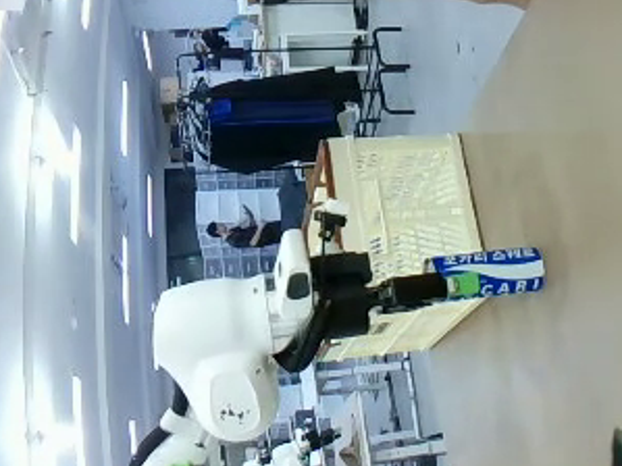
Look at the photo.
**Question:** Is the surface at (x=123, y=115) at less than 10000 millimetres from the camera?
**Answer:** yes

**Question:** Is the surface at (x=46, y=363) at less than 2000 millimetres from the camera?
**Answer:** no

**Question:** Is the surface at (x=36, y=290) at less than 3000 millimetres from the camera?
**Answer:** no

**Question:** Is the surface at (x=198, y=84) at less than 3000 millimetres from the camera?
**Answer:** no

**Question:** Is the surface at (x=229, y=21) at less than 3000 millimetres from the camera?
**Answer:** no

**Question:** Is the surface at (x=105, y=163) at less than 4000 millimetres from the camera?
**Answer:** no

